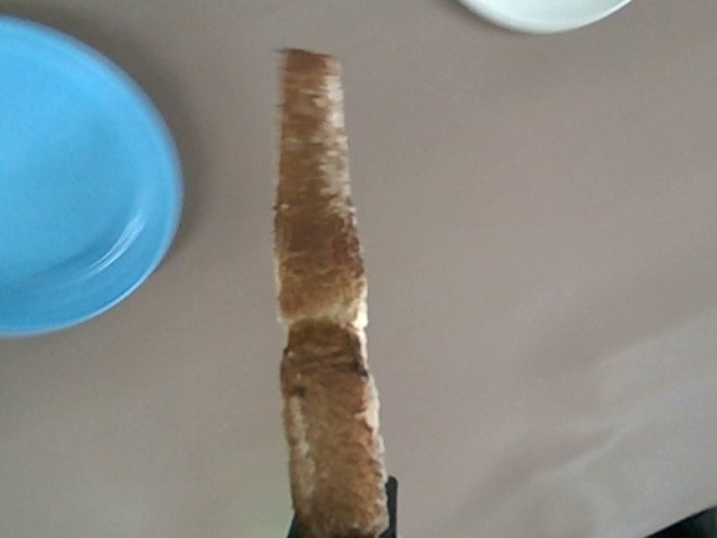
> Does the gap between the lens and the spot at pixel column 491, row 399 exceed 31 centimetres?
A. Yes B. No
A
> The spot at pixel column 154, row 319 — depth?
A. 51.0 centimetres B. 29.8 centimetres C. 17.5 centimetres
A
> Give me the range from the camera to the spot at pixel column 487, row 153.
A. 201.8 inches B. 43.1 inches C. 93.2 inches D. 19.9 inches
D
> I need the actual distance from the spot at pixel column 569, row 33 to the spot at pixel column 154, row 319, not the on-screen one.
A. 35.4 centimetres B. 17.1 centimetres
A
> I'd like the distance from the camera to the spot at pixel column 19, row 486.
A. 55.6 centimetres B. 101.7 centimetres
A
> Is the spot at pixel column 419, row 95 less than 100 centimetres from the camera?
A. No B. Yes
B
